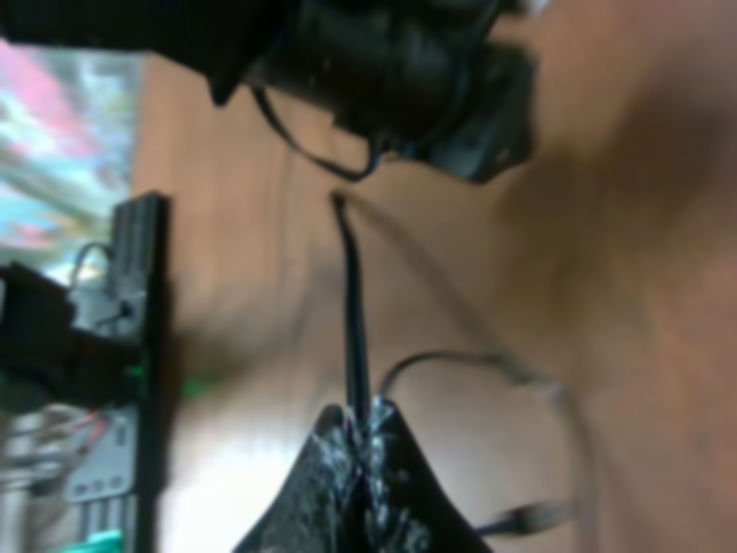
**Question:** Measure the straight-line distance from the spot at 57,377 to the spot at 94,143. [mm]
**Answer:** 718 millimeters

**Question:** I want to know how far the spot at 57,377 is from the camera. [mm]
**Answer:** 354 millimeters

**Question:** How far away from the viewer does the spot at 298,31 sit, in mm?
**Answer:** 180 millimeters

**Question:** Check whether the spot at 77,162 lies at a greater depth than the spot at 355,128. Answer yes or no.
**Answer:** Yes

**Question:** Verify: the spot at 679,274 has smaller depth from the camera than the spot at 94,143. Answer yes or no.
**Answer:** Yes

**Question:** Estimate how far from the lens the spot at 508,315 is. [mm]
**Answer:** 367 millimeters

